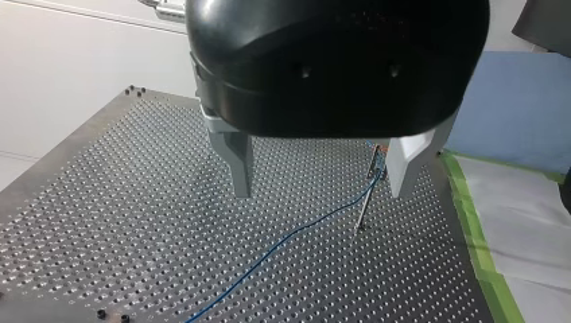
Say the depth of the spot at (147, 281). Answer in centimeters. 55.9 cm
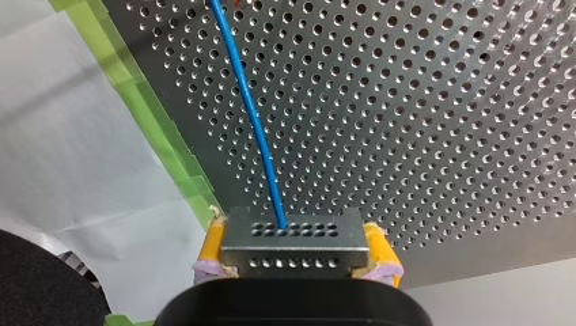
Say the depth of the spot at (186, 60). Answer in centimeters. 39.9 cm
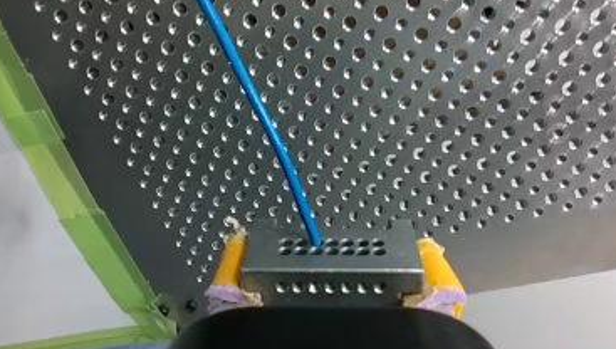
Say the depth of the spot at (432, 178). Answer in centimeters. 36.3 cm
